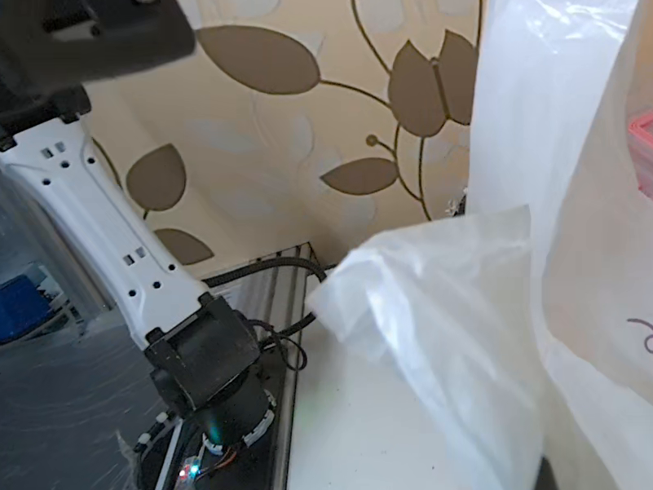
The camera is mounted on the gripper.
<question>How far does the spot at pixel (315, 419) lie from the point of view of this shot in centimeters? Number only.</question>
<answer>63.5</answer>
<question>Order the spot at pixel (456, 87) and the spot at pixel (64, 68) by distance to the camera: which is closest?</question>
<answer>spot at pixel (64, 68)</answer>
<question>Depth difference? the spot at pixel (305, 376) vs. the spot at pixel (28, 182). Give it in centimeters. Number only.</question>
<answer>17.8</answer>
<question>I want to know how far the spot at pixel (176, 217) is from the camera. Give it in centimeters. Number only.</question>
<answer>89.7</answer>
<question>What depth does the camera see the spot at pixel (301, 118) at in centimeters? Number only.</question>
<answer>81.0</answer>
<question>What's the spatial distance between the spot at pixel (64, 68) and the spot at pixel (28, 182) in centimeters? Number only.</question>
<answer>36.4</answer>
